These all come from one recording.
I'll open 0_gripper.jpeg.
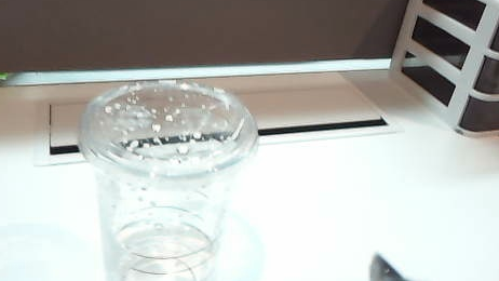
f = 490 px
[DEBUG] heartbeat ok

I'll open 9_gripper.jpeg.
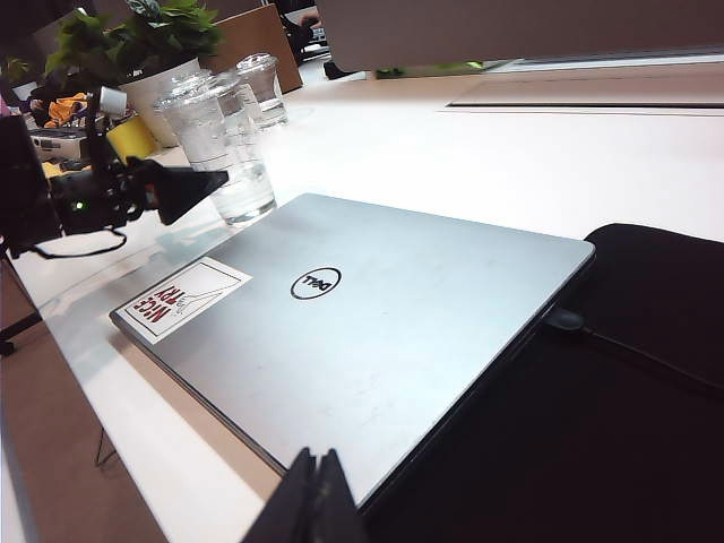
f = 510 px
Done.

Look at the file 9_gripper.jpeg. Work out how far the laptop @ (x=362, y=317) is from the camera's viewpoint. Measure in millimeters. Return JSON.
{"answer_mm": 343}
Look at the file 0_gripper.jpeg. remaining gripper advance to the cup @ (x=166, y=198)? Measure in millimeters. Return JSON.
{"answer_mm": 118}
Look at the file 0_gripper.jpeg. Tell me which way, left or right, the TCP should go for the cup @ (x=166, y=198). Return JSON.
{"answer": "left"}
